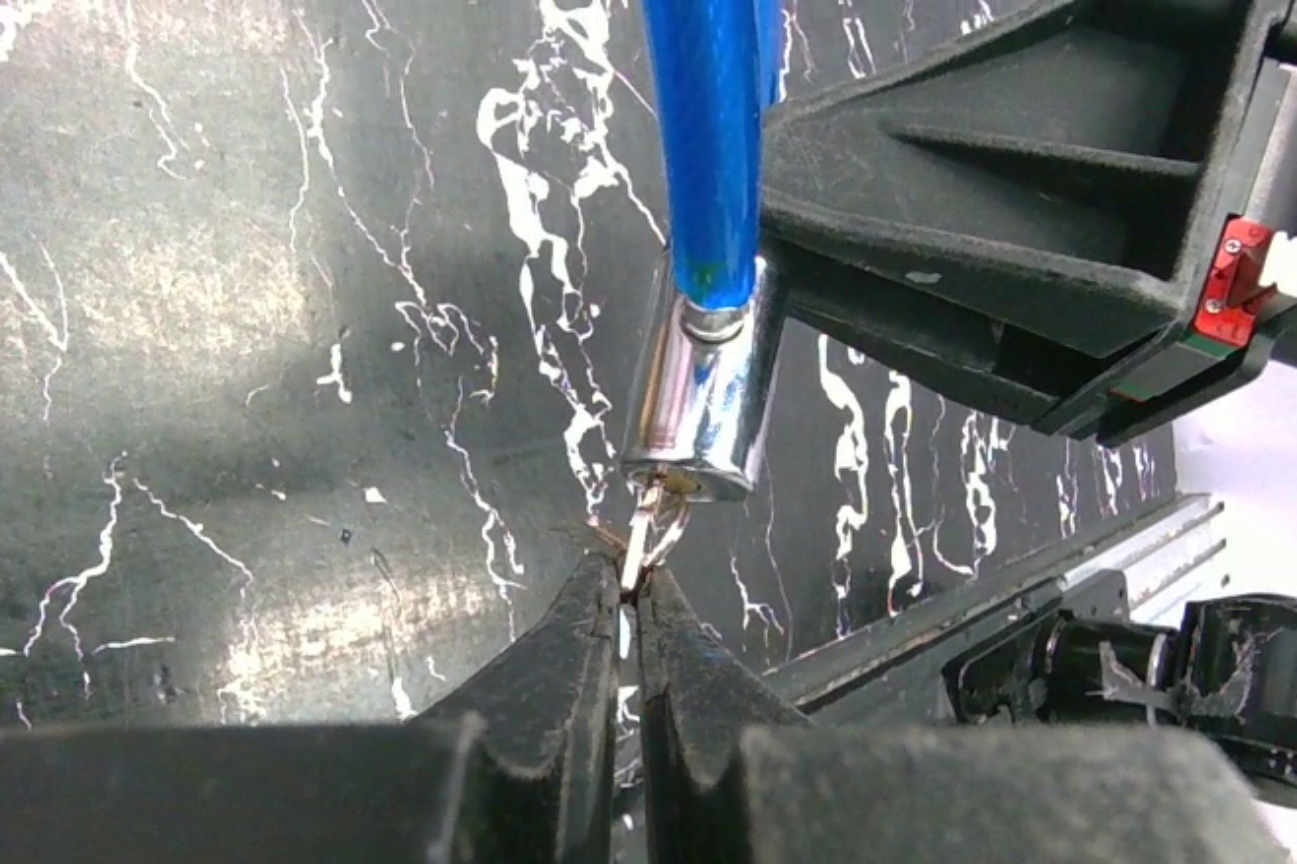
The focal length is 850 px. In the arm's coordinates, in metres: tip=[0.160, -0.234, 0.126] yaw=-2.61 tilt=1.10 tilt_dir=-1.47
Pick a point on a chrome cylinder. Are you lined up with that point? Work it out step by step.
Chrome cylinder: pixel (705, 374)
Going straight down, the gripper lands at: (368, 563)
Gap right in the image ≈ 0.000 m
Gap up in the image ≈ 0.033 m
Image right, in the arm's axes = (cos(yaw), sin(yaw)) = (cos(-2.61), sin(-2.61)) = (-0.862, -0.507)
Image up, in the arm's axes = (-sin(yaw), cos(yaw)) = (0.507, -0.862)
Move = gap right × image right + gap up × image up = 0.000 × (-0.862, -0.507) + 0.033 × (0.507, -0.862) = (0.017, -0.028) m
Goal = tip + move = (0.160, -0.234) + (0.017, -0.028) = (0.177, -0.262) m
Length of the move = √(0.017² + (-0.028)²) = 0.033 m
Lined up (within 0.02 m)? 0.033 ≥ 0.02, so no
